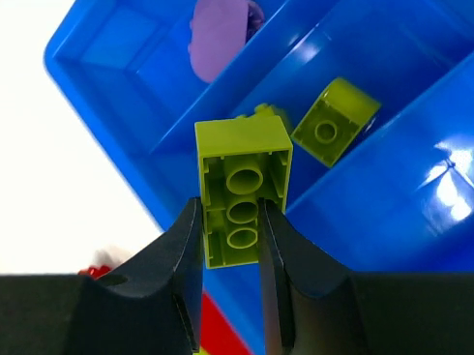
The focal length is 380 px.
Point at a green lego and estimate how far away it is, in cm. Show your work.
Position in the image: (336, 118)
Opposite edges: (311, 153), (359, 89)
Size in pixels = √((359 - 311)² + (153 - 89)²) = 80 px
True size ≈ 4.7 cm
Depth = focal length × true size / size in pixels = 380 × 4.7 / 80 = 22.3 cm
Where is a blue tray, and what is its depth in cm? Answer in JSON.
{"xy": [407, 6], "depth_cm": 22.4}
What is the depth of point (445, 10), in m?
0.213
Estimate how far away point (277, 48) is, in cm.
23.6
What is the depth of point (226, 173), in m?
0.128
